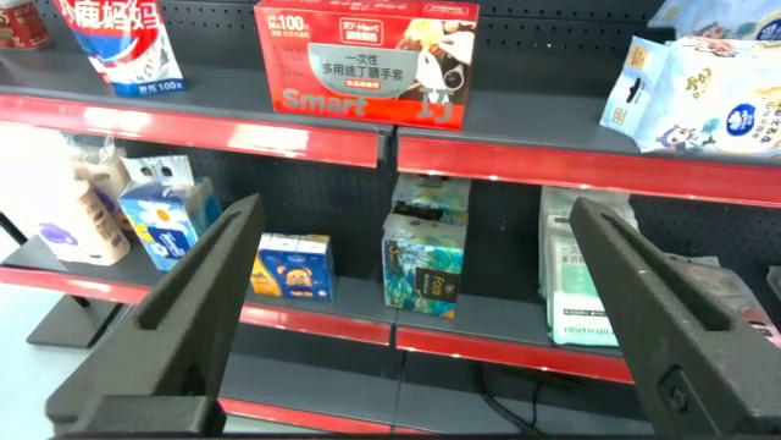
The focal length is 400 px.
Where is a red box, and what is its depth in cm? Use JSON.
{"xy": [365, 61], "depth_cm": 44.0}
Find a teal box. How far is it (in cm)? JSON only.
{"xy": [425, 249], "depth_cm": 63.1}
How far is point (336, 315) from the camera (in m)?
0.74
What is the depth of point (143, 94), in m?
0.53
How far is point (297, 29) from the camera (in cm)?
43.1
